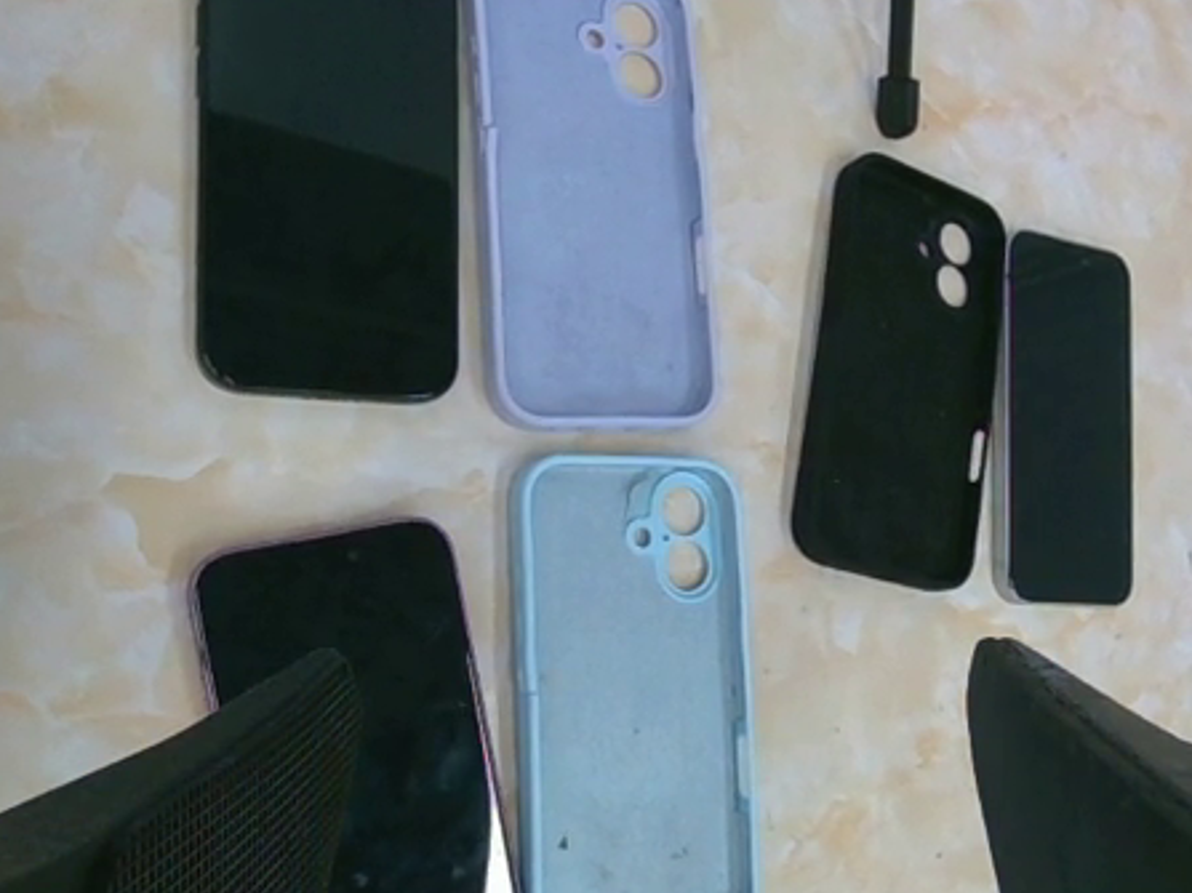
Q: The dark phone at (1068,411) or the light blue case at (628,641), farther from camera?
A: The dark phone.
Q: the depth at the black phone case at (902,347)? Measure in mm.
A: 420 millimeters.
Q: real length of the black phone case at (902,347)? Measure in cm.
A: 15.3 centimeters.
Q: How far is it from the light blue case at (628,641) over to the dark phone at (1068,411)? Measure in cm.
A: 21.3 centimeters.
